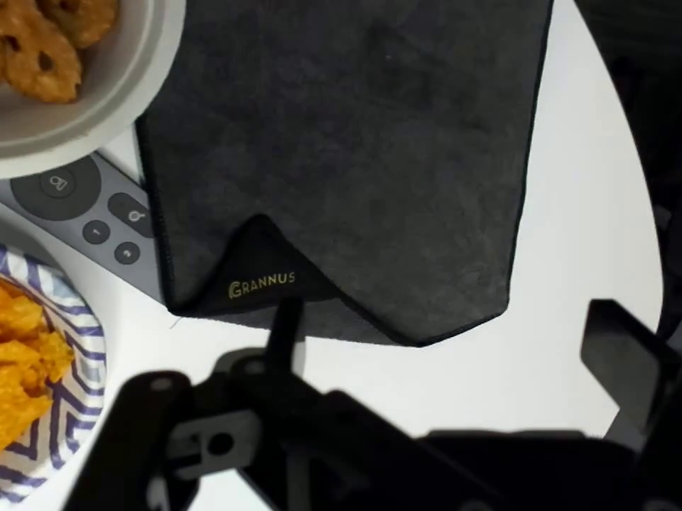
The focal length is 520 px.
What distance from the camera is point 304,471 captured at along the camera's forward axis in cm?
9.6

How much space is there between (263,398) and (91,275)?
21.1 cm

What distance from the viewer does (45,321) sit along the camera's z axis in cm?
27.1

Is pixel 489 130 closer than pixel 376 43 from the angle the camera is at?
No

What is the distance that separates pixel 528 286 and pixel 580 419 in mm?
266

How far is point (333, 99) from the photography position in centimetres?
32.4

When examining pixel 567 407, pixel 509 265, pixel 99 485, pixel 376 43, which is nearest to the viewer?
pixel 99 485

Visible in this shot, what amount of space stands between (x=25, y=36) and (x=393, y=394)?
357mm

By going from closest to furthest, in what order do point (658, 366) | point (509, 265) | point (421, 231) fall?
1. point (658, 366)
2. point (421, 231)
3. point (509, 265)

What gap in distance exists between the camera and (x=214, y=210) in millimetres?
305

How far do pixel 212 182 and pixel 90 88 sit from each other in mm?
89

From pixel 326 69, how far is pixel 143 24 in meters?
0.125

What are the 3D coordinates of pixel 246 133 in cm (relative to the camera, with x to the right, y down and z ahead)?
(-5.5, -7.1, 30.1)

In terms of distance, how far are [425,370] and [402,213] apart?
154 mm

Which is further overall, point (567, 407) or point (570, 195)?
point (567, 407)

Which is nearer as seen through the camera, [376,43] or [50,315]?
[50,315]

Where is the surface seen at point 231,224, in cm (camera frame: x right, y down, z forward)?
(-6.6, -1.9, 31.3)

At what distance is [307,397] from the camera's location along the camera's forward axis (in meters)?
0.098

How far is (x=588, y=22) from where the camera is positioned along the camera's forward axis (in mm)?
1357

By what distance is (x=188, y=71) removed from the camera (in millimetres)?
274

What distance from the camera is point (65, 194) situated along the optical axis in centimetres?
25.8

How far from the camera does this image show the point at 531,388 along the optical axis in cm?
56.7

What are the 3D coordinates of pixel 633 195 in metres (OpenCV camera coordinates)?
(0.307, -0.063, 0.546)
